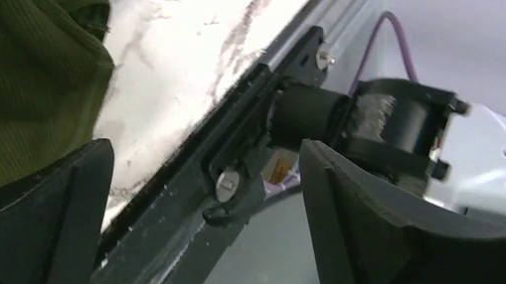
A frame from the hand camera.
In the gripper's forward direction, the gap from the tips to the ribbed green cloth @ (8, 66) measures 2.6 centimetres.
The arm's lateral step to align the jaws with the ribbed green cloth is 7.7 centimetres to the left.
